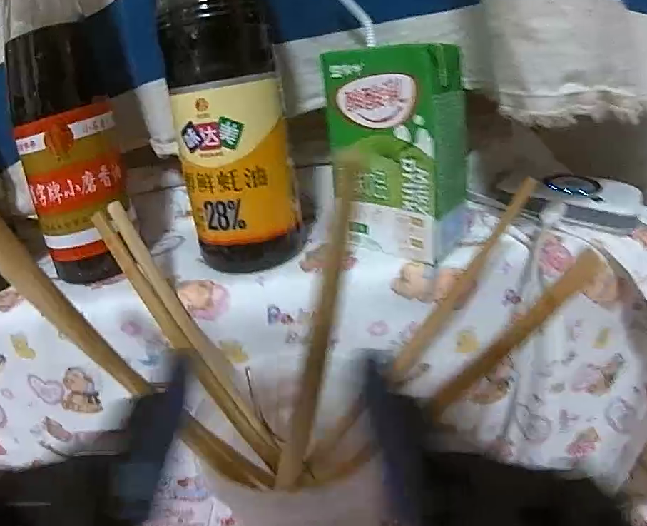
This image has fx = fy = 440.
Seen from the camera, point 570,198 lies at a depth of 0.233 metres.
Looking at point 554,131 and point 339,500, what sits nearer the lens is point 339,500.
The range from the camera to point 627,127 is 0.240 metres.
Point 506,250 appears at a camera distance of 0.223 metres.
The depth of point 175,16 is 0.175 metres.
In this image, the depth of point 97,69 is roughly 0.207 metres.
